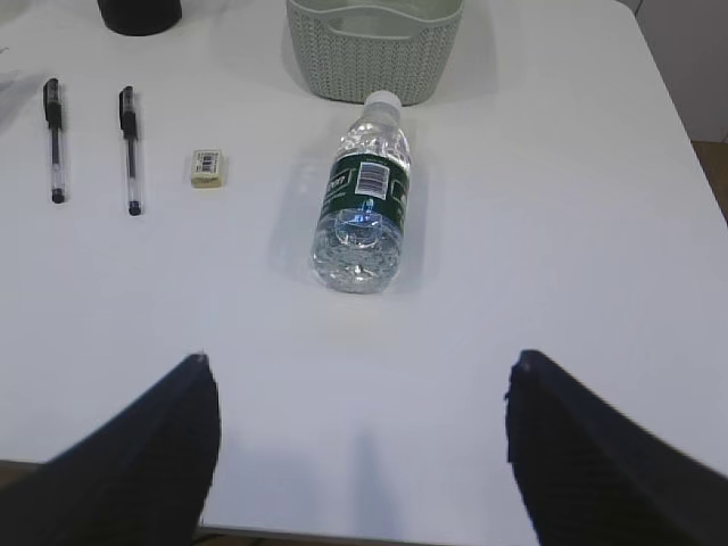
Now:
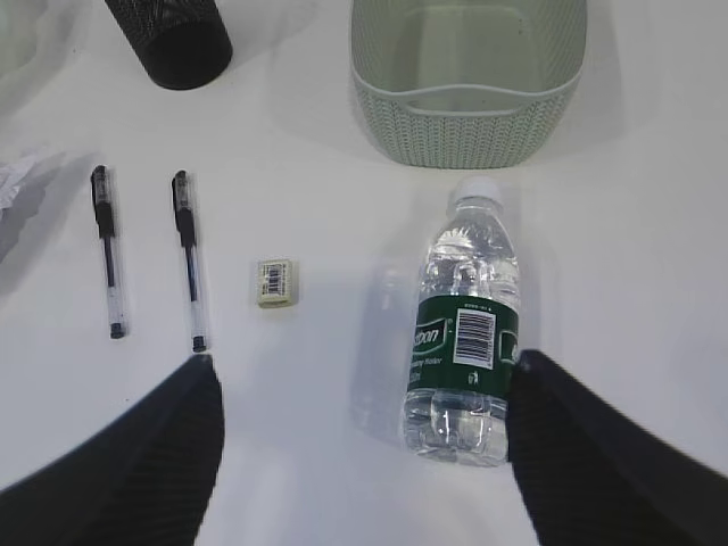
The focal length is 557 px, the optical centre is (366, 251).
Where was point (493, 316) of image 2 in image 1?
[387, 168]
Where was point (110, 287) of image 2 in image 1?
[55, 164]
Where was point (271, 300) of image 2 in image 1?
[203, 177]
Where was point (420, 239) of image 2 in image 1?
[334, 148]
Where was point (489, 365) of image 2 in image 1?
[383, 197]
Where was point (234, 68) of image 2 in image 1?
[183, 25]
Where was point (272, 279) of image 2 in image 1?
[205, 162]
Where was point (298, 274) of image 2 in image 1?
[228, 166]
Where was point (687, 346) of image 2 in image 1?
[536, 223]
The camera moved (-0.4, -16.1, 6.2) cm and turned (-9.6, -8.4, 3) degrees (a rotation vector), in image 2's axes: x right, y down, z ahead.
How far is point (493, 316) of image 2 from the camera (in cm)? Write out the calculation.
Match in image 1: (387, 168)
Lens distortion: small
Without the rotation = (387, 168) rotated by (9.6, 8.4, -3) degrees = (465, 64)
Parallax in y = 64 − 316 = -252 px
Pixels from centre = 64 − 251 = -187 px
Depth = (focal length × move down − pixels from centre × move ahead) / parallax = (557 × (-16.1) − (-187) × 6.2) / (-252) = (-8967.7 − (-1159.4)) / (-252) = -7808.3 / (-252) = 31.0 cm
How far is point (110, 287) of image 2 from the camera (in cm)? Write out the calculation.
Match in image 1: (55, 164)
Lens distortion: small
Without the rotation = (55, 164) rotated by (9.6, 8.4, -3) degrees = (139, 88)
Parallax in y = 88 − 287 = -199 px
Pixels from centre = 88 − 251 = -163 px
Depth = (focal length × move down − pixels from centre × move ahead) / parallax = (557 × (-16.1) − (-163) × 6.2) / (-199) = (-8967.7 − (-1010.6)) / (-199) = -7957.1 / (-199) = 40.0 cm
